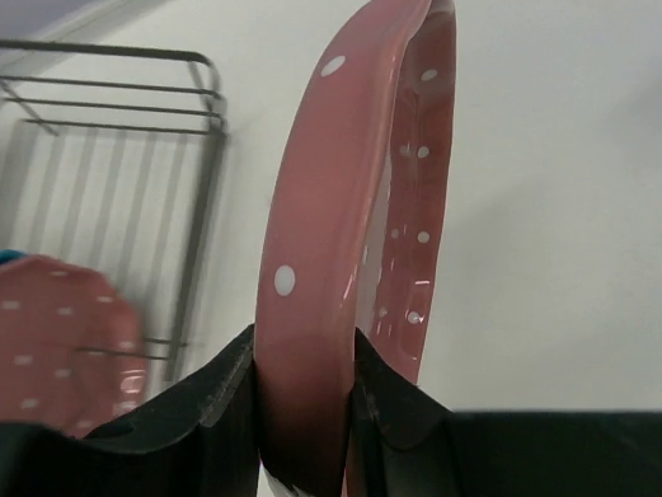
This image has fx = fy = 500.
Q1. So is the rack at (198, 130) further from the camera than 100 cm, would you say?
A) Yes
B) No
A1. B

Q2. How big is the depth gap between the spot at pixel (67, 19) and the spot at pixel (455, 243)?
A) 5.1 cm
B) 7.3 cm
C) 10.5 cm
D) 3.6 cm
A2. C

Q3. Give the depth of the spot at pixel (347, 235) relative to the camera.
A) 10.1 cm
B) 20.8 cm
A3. A

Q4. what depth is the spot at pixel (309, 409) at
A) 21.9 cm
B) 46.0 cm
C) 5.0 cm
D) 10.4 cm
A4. D

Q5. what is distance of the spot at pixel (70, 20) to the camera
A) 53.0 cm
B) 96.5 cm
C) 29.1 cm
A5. A

